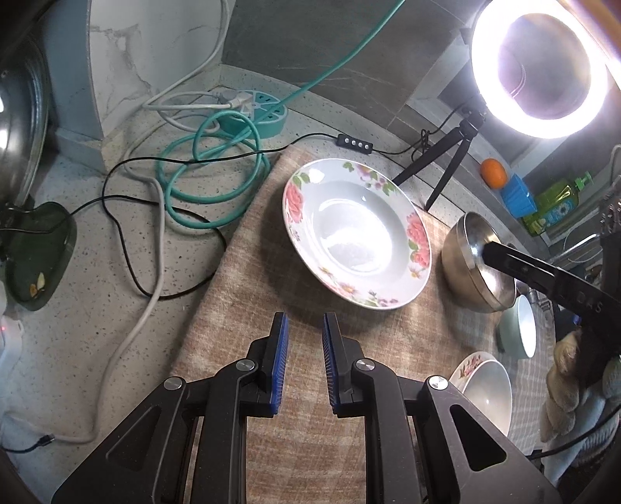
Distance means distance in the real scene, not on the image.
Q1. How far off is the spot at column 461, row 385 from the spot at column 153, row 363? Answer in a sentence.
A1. The Euclidean distance from the spot at column 153, row 363 to the spot at column 461, row 385 measures 0.321 meters.

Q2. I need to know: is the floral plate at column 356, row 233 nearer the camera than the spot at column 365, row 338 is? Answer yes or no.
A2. No.

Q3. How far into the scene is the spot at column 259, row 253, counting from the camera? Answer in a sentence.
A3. Seen from the camera, the spot at column 259, row 253 lies at a depth of 0.212 meters.

